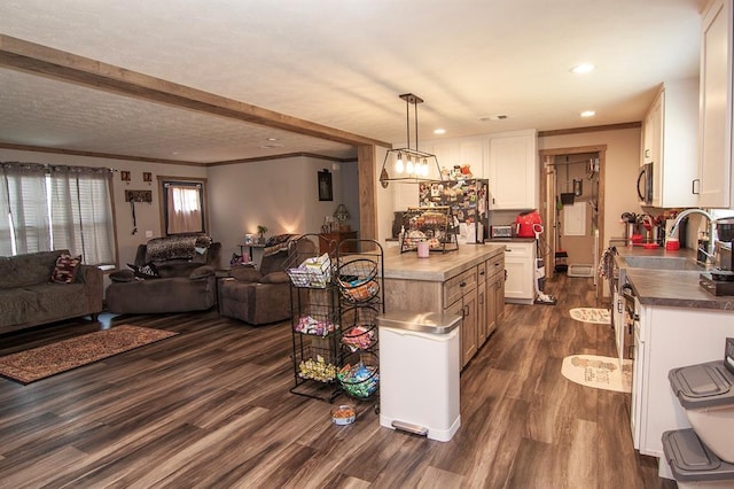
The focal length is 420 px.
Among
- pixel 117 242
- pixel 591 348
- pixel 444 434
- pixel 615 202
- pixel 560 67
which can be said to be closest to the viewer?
pixel 444 434

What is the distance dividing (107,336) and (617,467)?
5.05 metres

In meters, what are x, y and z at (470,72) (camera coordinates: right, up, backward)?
(0.82, 1.35, -3.33)

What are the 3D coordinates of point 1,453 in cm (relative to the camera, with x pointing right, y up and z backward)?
(-220, -126, -255)

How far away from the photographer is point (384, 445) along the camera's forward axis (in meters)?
2.47

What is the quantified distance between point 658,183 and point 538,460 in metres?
2.82

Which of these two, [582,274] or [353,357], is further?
[582,274]

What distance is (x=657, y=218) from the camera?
4465 mm

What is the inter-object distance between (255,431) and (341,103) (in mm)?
2950

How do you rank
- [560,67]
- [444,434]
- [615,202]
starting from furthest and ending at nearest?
1. [615,202]
2. [560,67]
3. [444,434]

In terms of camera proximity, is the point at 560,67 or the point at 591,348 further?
the point at 591,348

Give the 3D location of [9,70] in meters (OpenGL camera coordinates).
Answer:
(-2.51, 1.22, -2.98)

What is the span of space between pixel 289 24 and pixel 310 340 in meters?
2.64

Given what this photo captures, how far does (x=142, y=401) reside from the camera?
3188 millimetres

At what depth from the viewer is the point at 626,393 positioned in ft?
9.88

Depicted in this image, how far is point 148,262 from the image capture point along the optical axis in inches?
263

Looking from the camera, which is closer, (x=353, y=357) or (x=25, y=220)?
(x=353, y=357)

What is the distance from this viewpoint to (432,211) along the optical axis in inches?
169

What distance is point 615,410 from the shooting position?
2783mm

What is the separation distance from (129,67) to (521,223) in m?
4.84

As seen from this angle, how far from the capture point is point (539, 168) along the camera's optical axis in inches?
247

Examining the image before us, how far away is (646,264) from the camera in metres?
3.40

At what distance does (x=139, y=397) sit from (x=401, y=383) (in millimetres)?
2093
